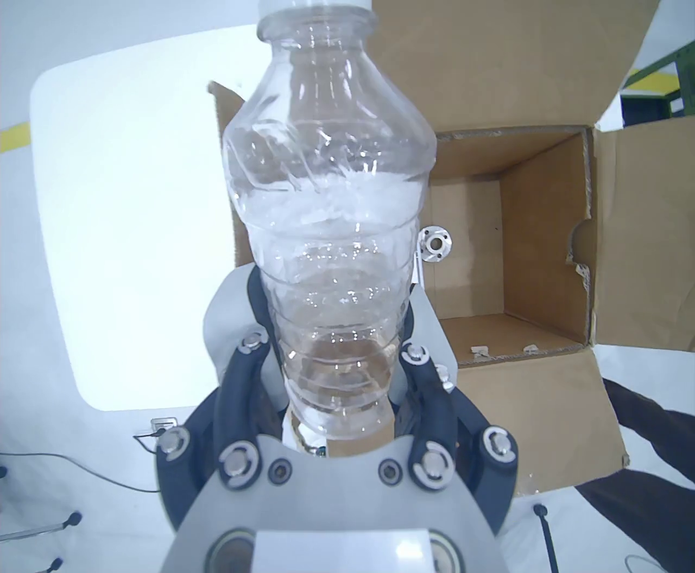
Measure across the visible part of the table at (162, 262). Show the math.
Actual span ≈ 59.6 cm
Edge pixels: (147, 43), (172, 406)
Span in the image = √((172 − 147)² + (406 − 43)²) = 364 px
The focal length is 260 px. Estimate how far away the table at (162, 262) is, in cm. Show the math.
Depth = focal length × actual span / span in the image = 260 × 59.6 / 364 = 42.6 cm
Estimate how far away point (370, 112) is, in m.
0.070
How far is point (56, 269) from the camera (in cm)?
40.8
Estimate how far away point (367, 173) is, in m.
0.073
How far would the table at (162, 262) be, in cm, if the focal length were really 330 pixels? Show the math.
Depth = focal length × actual span / span in the image = 330 × 59.6 / 364 = 54.0 cm
